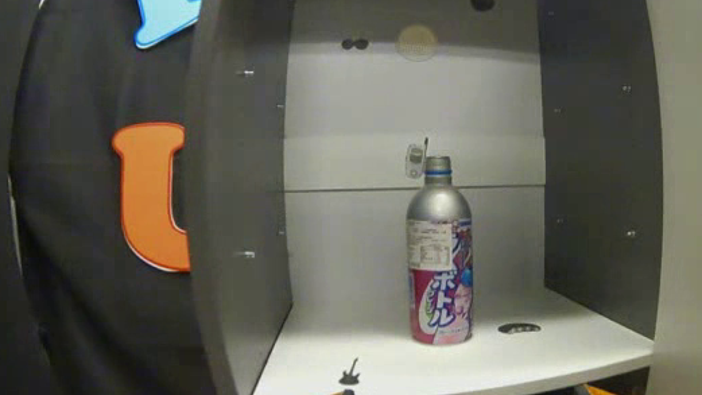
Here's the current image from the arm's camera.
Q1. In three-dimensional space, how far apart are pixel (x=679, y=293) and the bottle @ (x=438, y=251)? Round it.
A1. 22cm.

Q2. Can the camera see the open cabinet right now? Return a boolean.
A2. True

